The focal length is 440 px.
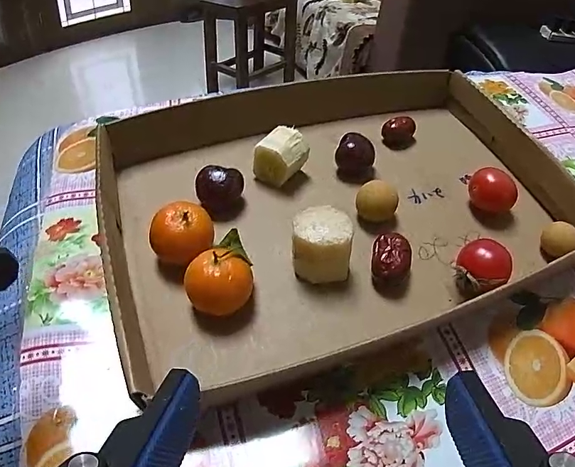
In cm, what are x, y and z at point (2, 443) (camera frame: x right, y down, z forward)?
(-14.3, 9.9, 16.3)

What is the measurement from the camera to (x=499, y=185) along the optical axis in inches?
10.30

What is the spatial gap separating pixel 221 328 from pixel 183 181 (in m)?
0.120

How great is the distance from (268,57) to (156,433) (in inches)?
86.75

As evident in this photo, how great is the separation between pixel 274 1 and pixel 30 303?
1.764 metres

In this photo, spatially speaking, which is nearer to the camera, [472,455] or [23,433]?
[472,455]

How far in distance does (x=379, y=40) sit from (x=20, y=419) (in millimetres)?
1542

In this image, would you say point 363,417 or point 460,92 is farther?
point 460,92

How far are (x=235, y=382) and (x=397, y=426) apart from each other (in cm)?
8.1

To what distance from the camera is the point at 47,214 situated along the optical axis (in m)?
0.270

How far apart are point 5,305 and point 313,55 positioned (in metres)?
1.859

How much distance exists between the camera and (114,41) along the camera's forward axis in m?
2.590

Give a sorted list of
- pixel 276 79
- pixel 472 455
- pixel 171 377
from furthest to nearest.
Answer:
pixel 276 79
pixel 171 377
pixel 472 455

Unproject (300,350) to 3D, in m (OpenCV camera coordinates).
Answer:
(0.006, 0.057, 0.210)

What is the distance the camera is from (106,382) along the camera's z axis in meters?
0.192

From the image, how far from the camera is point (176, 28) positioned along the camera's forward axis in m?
2.692

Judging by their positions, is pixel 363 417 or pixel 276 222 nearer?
pixel 363 417

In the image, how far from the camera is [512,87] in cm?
42.2

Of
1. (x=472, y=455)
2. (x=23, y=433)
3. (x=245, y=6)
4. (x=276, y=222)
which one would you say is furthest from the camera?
(x=245, y=6)

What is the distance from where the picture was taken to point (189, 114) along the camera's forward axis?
0.999ft

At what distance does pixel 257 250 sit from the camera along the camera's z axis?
0.828ft

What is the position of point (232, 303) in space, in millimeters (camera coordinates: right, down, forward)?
(-27, 33, 207)

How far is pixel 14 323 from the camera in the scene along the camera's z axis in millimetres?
212
